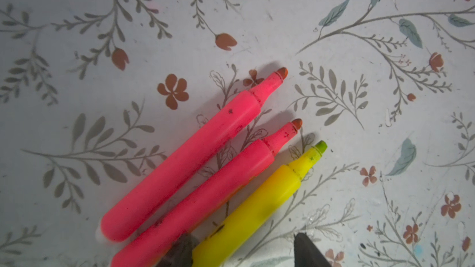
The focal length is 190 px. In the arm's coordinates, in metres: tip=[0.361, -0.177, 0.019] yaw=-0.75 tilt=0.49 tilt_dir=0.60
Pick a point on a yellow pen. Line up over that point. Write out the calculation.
Yellow pen: pixel (254, 202)
Where the gripper would land: (242, 239)
Gap right in the picture ≈ 0.006 m
Gap up in the picture ≈ 0.017 m
Picture right, in the arm's axes = (cos(yaw), sin(yaw)) = (cos(-0.75), sin(-0.75)) = (0.732, -0.682)
Picture up, in the arm's axes = (-sin(yaw), cos(yaw)) = (0.682, 0.732)
Move = gap right × picture right + gap up × picture up = 0.006 × (0.732, -0.682) + 0.017 × (0.682, 0.732) = (0.016, 0.008) m
Goal = tip + move = (0.361, -0.177) + (0.016, 0.008) = (0.377, -0.169) m
Distance to move = √(0.016² + 0.008²) = 0.018 m
Already lined up (within 0.02 m)? 0.018 < 0.02, so yes
